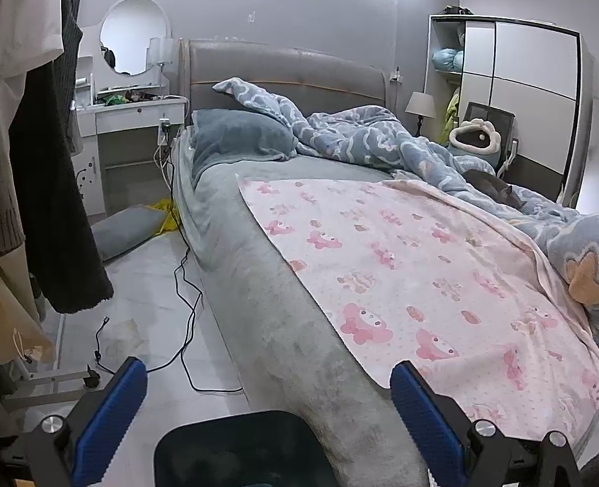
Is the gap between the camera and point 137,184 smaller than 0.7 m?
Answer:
No
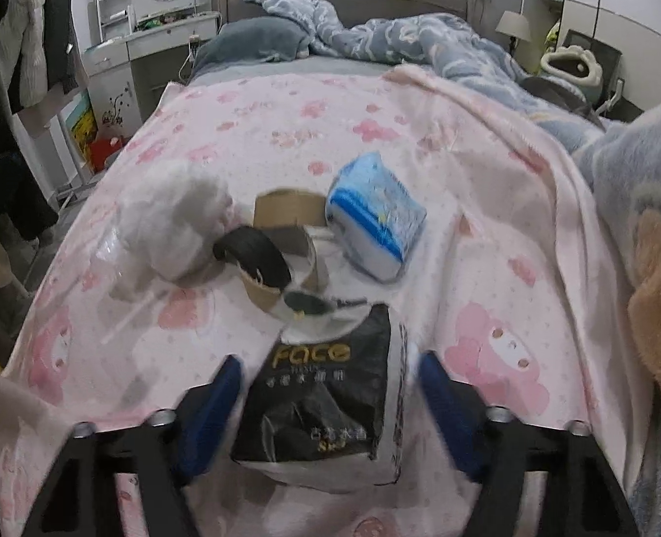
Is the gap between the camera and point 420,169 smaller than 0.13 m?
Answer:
No
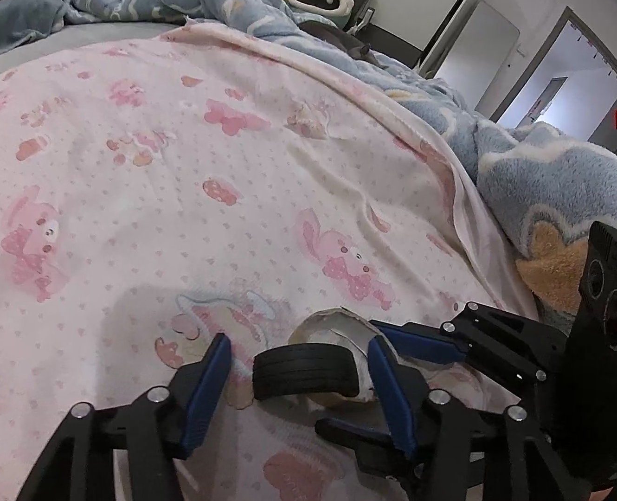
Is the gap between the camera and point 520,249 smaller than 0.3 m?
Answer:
Yes
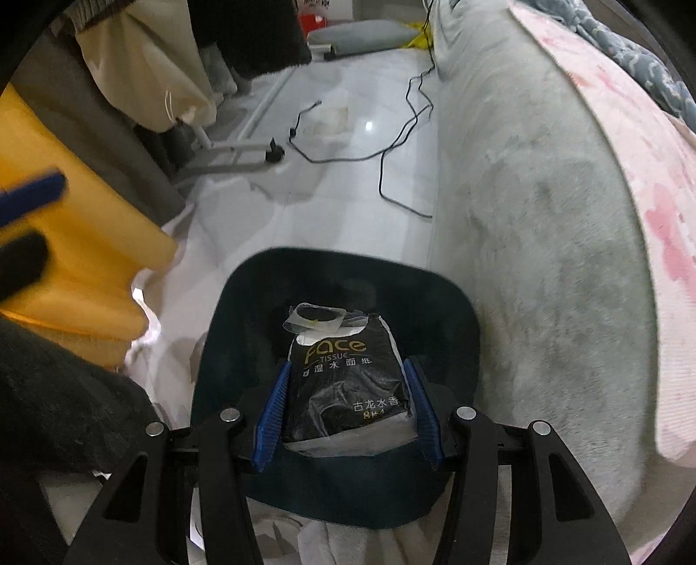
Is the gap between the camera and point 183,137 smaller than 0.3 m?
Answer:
No
